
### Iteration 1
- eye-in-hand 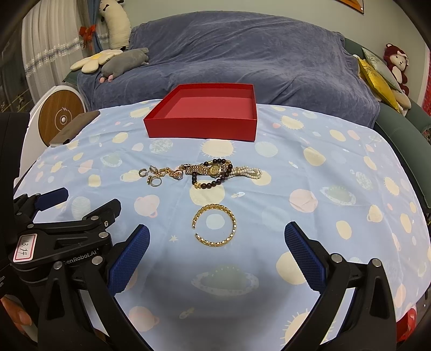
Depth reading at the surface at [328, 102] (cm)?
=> 72.2 cm

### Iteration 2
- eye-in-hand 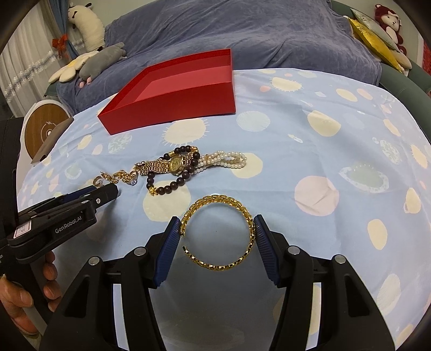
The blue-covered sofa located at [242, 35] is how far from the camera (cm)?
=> 65.3 cm
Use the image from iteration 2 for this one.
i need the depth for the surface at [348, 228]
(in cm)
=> 11.0 cm
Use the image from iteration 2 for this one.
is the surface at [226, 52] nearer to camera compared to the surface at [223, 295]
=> no
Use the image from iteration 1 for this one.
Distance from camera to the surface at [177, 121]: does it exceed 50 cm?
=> no
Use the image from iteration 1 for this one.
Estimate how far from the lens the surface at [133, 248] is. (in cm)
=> 8.2 cm
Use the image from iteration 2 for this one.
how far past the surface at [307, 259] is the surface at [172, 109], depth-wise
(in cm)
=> 16.0 cm
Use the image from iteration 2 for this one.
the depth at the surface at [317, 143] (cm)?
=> 17.2 cm
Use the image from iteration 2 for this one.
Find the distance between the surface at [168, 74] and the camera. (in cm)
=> 38.1 cm
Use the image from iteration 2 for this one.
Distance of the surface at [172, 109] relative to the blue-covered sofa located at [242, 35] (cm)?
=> 81.4 cm
